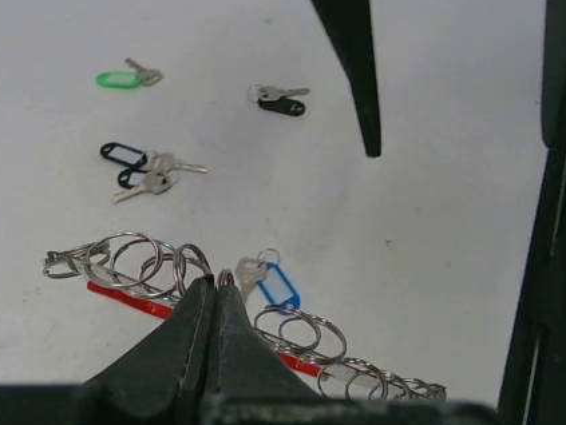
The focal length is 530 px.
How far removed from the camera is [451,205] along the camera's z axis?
18.52 inches

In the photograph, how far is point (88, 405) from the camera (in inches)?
1.43

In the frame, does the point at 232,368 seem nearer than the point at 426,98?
Yes

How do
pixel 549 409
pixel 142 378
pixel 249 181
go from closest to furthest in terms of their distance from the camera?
pixel 142 378 → pixel 549 409 → pixel 249 181

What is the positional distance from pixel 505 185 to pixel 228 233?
252 millimetres

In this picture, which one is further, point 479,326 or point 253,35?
point 253,35

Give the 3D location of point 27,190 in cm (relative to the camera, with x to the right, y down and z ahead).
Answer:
(-22.9, -2.0, 45.2)

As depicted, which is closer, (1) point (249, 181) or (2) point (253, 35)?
(1) point (249, 181)

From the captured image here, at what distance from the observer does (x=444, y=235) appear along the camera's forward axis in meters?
0.45

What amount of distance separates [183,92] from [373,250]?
0.25 metres

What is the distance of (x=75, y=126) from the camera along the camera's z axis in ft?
1.64

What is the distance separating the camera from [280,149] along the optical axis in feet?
1.63

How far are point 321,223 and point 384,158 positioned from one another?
98 millimetres

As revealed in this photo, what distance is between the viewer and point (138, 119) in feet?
1.67

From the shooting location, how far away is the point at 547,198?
1.592ft

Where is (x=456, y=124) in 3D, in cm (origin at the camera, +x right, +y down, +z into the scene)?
(16.7, -8.4, 52.8)

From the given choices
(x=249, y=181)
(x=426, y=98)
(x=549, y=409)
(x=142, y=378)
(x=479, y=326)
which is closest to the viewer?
(x=142, y=378)

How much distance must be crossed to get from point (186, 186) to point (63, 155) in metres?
0.12

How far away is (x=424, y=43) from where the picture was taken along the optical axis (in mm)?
600

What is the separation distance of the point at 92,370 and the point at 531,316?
333mm

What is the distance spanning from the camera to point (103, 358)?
0.37 meters

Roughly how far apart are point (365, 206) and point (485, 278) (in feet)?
0.36

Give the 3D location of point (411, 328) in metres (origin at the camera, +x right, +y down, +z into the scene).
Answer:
(0.095, 0.087, 0.400)
